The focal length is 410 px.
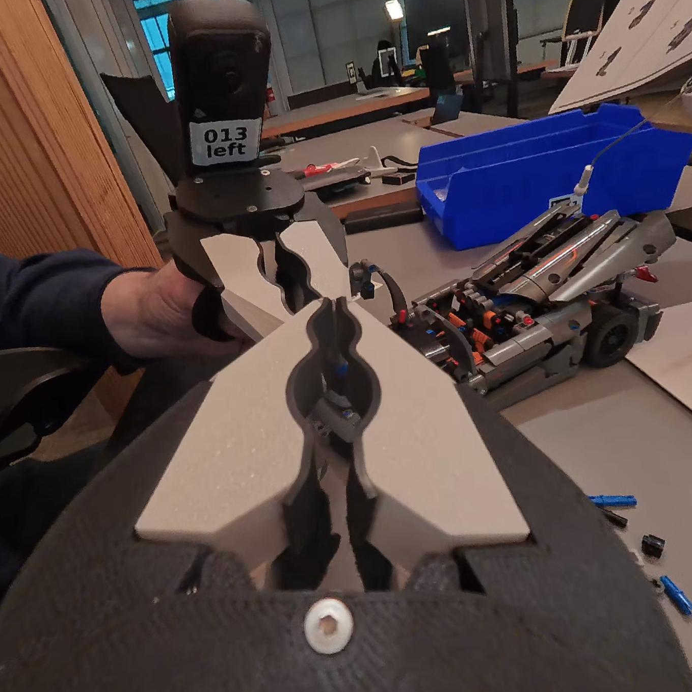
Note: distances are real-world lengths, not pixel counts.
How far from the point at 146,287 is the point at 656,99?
395 millimetres

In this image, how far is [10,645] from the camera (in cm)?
5.0

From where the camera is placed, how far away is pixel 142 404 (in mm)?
372

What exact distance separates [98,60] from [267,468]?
522.1cm

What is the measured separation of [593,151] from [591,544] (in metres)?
0.541

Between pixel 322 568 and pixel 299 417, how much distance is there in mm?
186

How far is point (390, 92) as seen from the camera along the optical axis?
2.013 metres

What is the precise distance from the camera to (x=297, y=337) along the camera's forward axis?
10.9 centimetres

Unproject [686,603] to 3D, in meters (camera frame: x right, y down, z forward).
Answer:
(0.148, 0.112, 0.186)

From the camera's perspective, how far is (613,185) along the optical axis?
1.658 ft

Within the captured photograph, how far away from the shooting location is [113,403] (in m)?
0.770

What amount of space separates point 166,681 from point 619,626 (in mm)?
56

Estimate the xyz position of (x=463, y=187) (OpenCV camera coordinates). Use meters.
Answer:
(0.138, -0.189, 0.492)

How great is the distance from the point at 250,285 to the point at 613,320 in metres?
0.261

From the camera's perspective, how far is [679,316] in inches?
13.75

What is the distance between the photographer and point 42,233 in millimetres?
601

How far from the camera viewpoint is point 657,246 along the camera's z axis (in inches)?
11.41

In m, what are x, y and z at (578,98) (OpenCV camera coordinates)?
(0.196, -0.211, 0.355)
